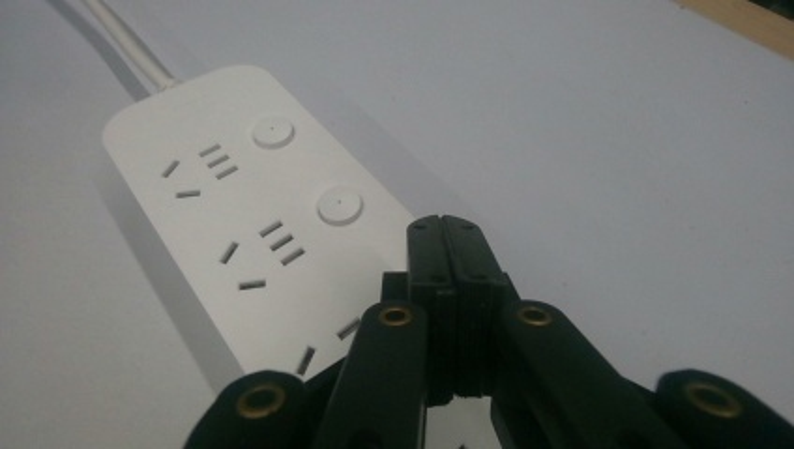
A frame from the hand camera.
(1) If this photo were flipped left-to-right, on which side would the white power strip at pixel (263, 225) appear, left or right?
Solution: right
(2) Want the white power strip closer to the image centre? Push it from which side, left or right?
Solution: left
